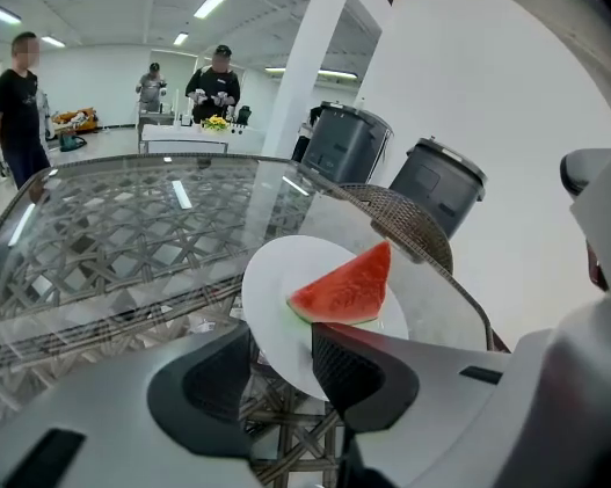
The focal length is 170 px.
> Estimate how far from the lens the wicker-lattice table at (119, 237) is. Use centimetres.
The depth is 11.9 centimetres.
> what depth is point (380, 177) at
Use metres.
1.702 metres, roughly.
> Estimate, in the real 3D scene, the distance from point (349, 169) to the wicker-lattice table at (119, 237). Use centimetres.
My estimate is 144.0 centimetres.
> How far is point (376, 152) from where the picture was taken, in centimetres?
129.8 centimetres, roughly.
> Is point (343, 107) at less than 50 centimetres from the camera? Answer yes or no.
No.
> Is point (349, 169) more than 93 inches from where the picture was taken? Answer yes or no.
No.
